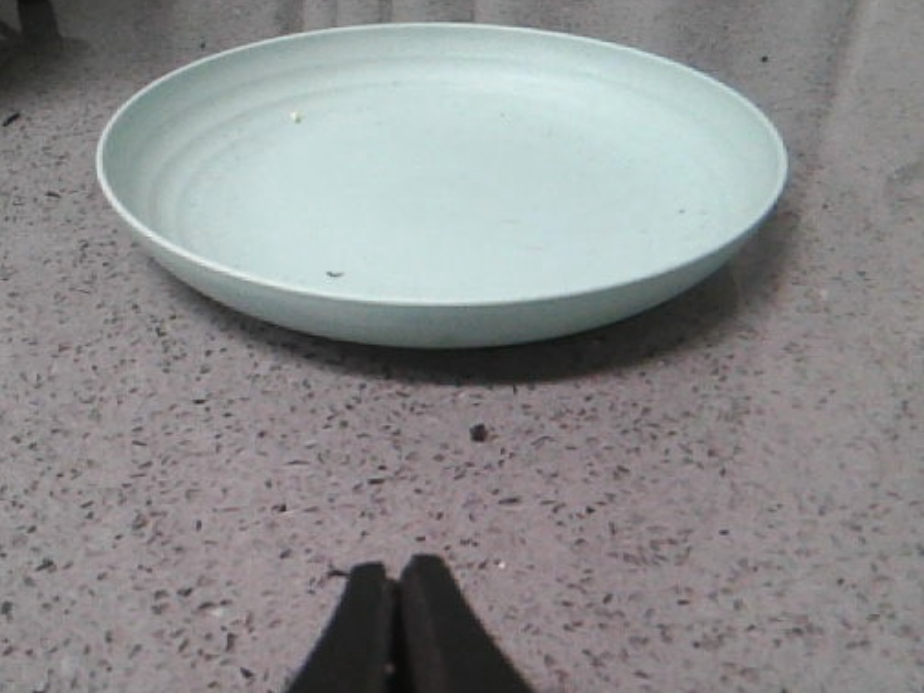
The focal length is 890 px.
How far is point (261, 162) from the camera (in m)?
0.309
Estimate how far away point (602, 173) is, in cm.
30.2
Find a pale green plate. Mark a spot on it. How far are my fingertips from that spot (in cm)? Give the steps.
Where the fingertips would meet: pixel (408, 627), depth ~ 11.7 cm
Pale green plate: pixel (389, 184), depth ~ 29.6 cm
Ahead = object depth - fingertip depth = 29.6 - 11.7 = 17.9 cm
Right of the fingertips ~ -0.5 cm
Down from the fingertips ~ -9.8 cm
Straight-line distance = sqrt(ahead**2 + right**2 + down**2) = sqrt(17.9**2 + (-0.5)**2 + (-9.8)**2) = 20.4 cm
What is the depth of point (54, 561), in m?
0.174
